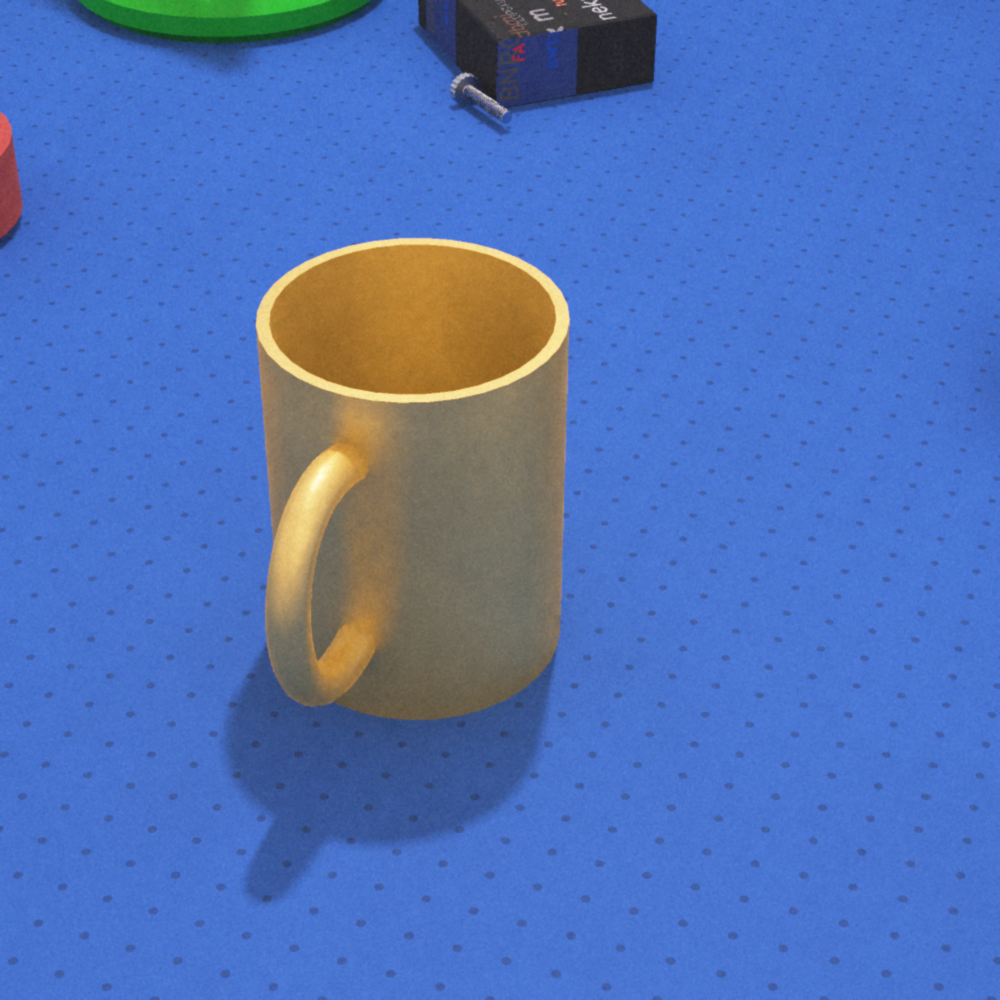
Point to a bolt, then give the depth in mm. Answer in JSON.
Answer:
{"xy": [471, 93], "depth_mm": 760}

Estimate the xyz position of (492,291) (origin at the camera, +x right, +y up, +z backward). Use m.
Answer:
(-0.002, 0.051, -0.496)

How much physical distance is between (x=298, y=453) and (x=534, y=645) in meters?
0.08

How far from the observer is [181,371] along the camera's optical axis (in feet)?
2.03

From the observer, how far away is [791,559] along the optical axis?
1.792 ft

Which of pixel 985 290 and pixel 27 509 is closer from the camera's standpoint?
pixel 27 509

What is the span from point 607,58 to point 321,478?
14.98 inches

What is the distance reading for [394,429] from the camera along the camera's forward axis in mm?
443

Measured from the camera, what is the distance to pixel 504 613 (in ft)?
1.59

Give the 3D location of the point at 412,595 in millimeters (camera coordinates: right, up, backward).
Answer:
(-20, -22, -471)

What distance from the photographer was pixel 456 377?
20.31 inches

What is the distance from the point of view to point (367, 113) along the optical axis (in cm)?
76.3

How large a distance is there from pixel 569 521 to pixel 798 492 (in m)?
0.07

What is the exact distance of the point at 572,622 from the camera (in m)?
0.53

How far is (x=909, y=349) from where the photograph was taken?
0.63 meters

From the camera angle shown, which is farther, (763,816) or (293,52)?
(293,52)

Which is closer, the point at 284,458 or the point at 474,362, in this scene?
the point at 284,458

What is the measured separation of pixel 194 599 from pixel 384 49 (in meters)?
0.35
